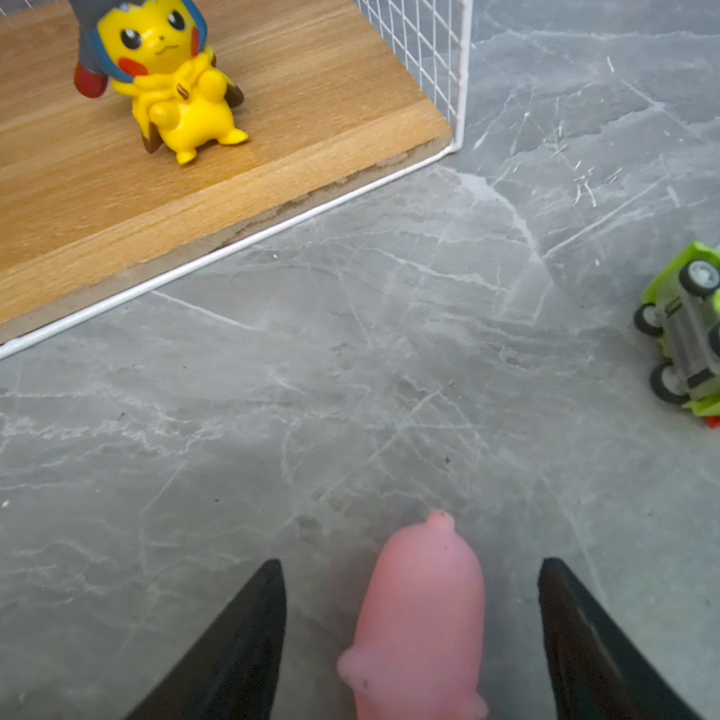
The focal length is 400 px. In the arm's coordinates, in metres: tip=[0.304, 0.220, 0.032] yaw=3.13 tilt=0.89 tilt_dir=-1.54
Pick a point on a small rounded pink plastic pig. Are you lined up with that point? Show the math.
Small rounded pink plastic pig: pixel (411, 663)
Going straight down, the gripper lands at: (406, 578)
Offset right in the image: about 0.001 m
Offset up in the image: about -0.016 m
Image right, in the arm's axes = (cos(yaw), sin(yaw)) = (cos(3.13), sin(3.13)) = (-1.000, 0.012)
Image up, in the arm's axes = (-sin(yaw), cos(yaw)) = (-0.012, -1.000)
Move = offset right * image right + offset up * image up = 0.001 * (-1.000, 0.012) + (-0.016) * (-0.012, -1.000) = (-0.001, 0.016) m
Goal = tip + move = (0.304, 0.220) + (-0.001, 0.016) = (0.303, 0.236) m
Length of the move = sqrt((-0.001)^2 + 0.016^2) = 0.016 m
Lined up (within 0.02 m)? 0.016 < 0.02, so yes
